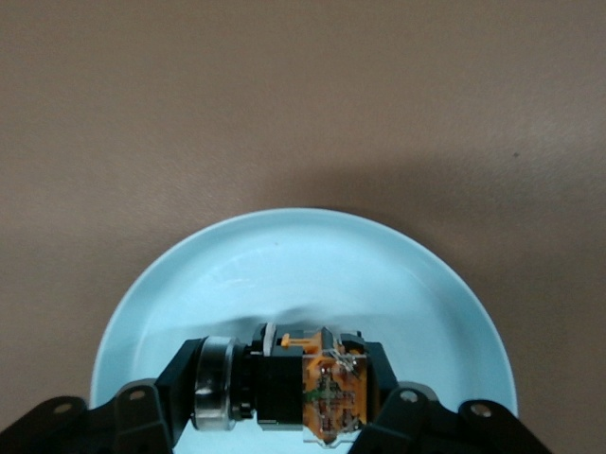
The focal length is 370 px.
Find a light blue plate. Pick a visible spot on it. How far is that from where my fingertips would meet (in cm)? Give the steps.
Where the fingertips would meet: at (283, 369), depth ≈ 16.4 cm
Light blue plate: at (291, 265), depth ≈ 15.8 cm
Ahead = object depth - fingertip depth = 15.8 - 16.4 = -0.6 cm
Right of the fingertips ≈ 0.4 cm
Down from the fingertips ≈ -4.8 cm
Total distance = √(ahead² + right² + down²) = √((-0.6)² + 0.4² + (-4.8)²) = 4.9 cm
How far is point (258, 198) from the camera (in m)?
0.168
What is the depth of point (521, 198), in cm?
16.4
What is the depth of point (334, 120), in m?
0.164
